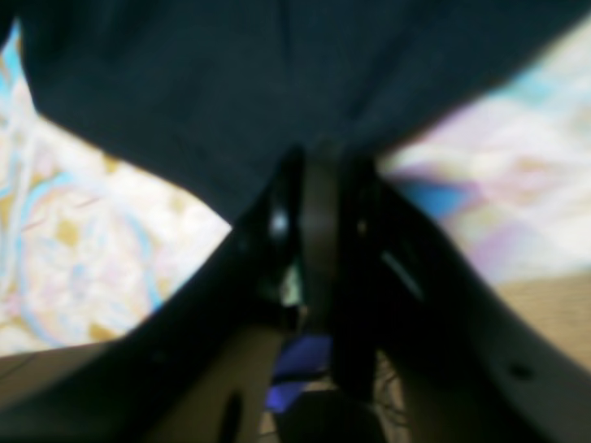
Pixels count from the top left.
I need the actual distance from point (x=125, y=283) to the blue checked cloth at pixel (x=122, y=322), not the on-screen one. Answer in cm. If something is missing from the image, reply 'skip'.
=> skip
Would the cloth at pixel (x=269, y=33) be more than 9 centimeters from the camera in this shot? If something is missing from the image, reply 'skip'.
=> Yes
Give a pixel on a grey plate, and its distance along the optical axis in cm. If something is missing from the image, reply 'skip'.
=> skip
How far is point (x=64, y=12) from me, looking through this camera? Answer in cm.
=> 15.2
